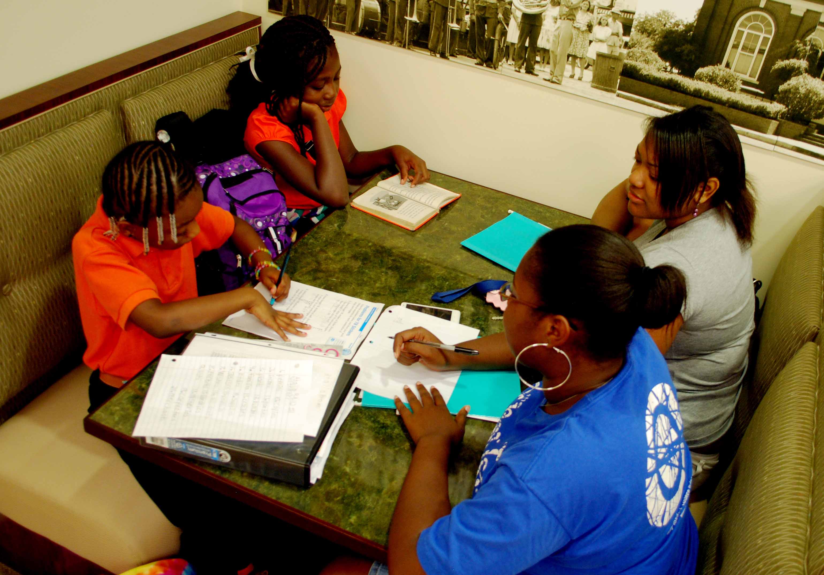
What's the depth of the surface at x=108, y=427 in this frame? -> 1096 millimetres
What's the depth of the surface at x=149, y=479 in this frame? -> 1287 millimetres
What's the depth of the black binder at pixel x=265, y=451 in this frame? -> 1047 millimetres
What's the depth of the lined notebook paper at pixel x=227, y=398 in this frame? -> 1094 millimetres
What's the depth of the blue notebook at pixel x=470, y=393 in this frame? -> 1235 millimetres
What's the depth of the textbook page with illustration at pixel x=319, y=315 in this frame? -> 1345 millimetres
